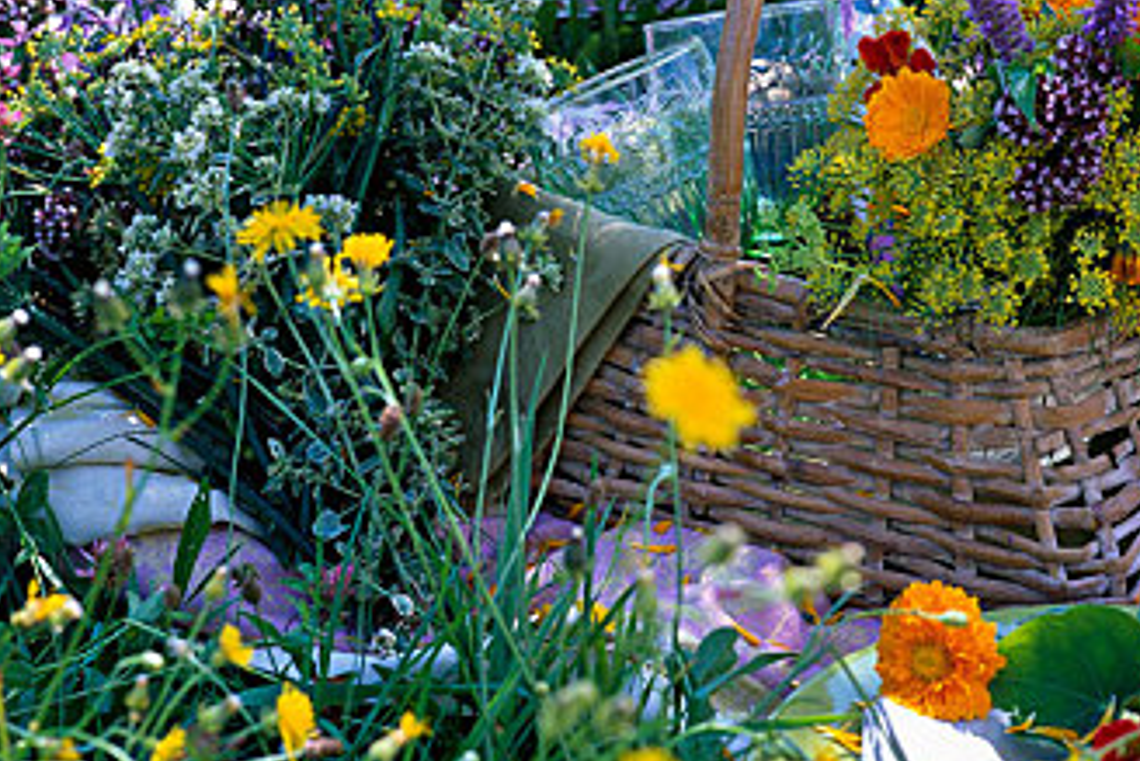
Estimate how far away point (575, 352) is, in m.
1.639
